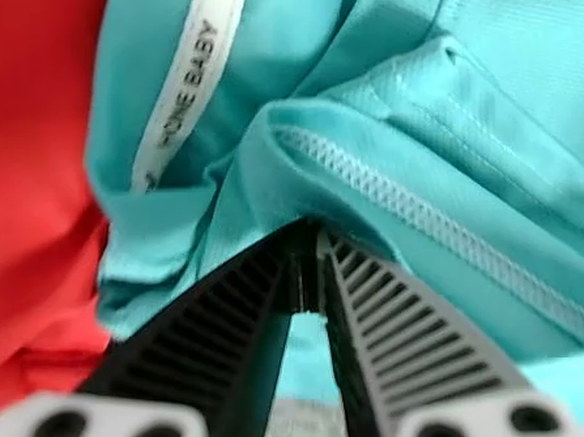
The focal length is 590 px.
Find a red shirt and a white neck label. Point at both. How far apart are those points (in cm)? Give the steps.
Red shirt: pixel (12, 31), depth ≈ 13.4 cm
White neck label: pixel (188, 71), depth ≈ 13.5 cm
Gap across the image ≈ 4.0 cm
Depth gap = 13.5 - 13.4 = 0.1 cm
Total distance = √(gap across the image² + depth gap²) = √(4.0² + 0.1²) = 4.0 cm
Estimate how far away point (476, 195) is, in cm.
13.9
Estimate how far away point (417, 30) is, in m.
0.137
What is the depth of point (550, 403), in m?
0.076
